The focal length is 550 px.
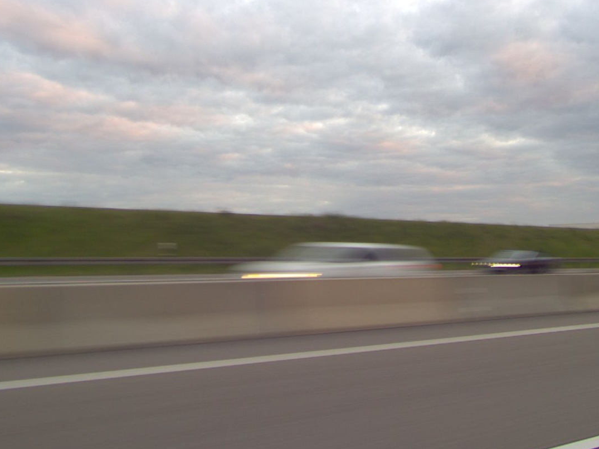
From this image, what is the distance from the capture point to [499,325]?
9578mm

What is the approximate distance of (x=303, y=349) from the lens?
24.0 ft

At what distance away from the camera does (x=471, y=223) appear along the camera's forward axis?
1803 inches

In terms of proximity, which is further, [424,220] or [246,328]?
[424,220]

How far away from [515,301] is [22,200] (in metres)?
27.5

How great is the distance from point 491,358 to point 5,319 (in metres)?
6.01

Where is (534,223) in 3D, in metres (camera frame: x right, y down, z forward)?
(21.48, -0.10, 49.49)

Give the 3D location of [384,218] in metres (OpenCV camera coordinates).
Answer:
(6.31, -0.41, 40.53)

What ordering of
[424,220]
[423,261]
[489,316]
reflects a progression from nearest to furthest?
[489,316] → [423,261] → [424,220]

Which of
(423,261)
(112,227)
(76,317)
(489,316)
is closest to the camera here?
(76,317)

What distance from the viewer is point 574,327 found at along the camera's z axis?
9484mm

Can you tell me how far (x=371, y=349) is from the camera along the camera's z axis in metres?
7.33

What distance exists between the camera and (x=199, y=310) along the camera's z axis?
305 inches

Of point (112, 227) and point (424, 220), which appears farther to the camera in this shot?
point (424, 220)

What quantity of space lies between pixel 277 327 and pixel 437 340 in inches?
94.4

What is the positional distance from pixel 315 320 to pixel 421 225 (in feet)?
114

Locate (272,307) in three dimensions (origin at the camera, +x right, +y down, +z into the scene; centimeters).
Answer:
(-40, 122, 834)

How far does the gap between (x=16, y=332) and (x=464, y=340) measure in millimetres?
6046

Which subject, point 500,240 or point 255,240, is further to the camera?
point 500,240

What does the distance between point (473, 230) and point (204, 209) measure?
2202 cm

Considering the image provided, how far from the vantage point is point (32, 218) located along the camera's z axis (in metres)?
28.8

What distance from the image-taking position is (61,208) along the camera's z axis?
1199 inches

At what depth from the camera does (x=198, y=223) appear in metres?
32.9
